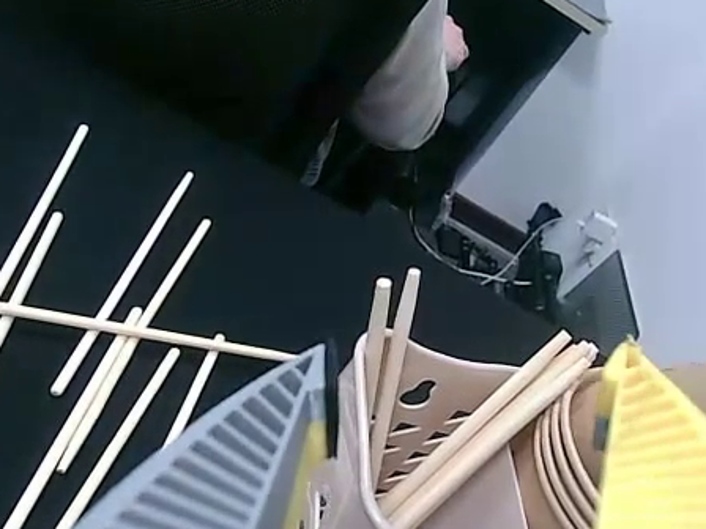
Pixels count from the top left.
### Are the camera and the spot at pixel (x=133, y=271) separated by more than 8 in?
Yes

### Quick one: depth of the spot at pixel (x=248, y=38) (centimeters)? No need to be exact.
58

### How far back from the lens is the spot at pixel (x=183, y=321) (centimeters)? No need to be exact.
40

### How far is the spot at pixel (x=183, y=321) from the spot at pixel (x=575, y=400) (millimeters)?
232

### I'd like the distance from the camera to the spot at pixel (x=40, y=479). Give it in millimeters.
314

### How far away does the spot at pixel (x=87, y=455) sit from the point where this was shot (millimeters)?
330

